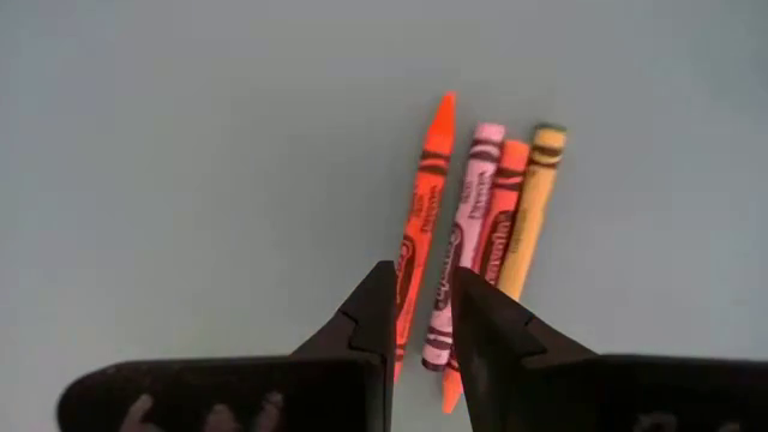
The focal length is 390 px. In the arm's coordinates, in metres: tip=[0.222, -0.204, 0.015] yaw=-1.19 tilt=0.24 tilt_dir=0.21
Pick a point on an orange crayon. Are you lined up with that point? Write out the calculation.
Orange crayon: at (413, 259)
Spot straight below the gripper: (421, 273)
Gap right in the picture ~ -0.003 m
Gap up in the picture ~ 0.004 m
Picture right, in the arm's axes = (cos(yaw), sin(yaw)) = (cos(-1.19), sin(-1.19)) = (0.372, -0.928)
Picture up, in the arm's axes = (-sin(yaw), cos(yaw)) = (0.928, 0.372)
Move = gap right * picture right + gap up * picture up = -0.003 * (0.372, -0.928) + 0.004 * (0.928, 0.372) = (0.003, 0.004) m
Target = tip + move = (0.222, -0.204) + (0.003, 0.004) = (0.225, -0.200) m
Distance to move = sqrt(0.003**2 + 0.004**2) = 0.005 m
Lined up (within 0.02 m)? 0.005 < 0.02, so yes
